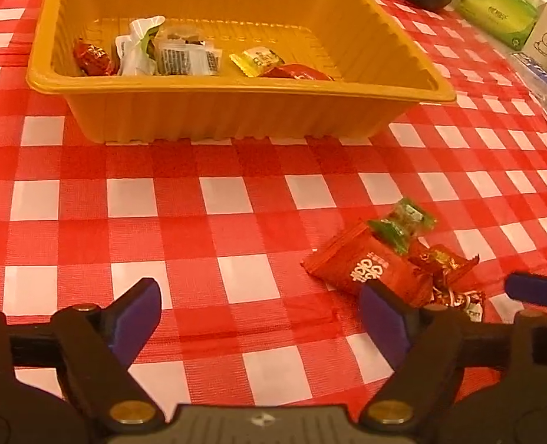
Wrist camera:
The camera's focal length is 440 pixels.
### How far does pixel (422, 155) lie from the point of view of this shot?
~33.6 cm.

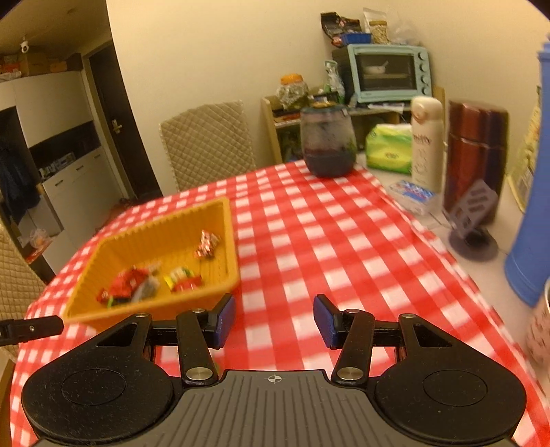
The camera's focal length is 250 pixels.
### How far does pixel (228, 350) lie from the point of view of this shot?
~26.6 cm.

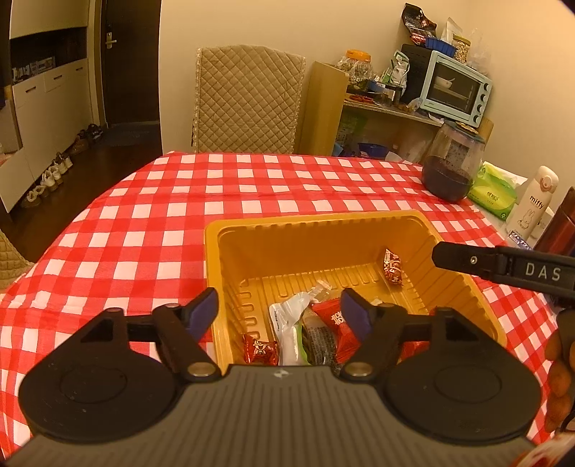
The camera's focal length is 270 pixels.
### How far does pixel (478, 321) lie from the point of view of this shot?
~21.7 cm.

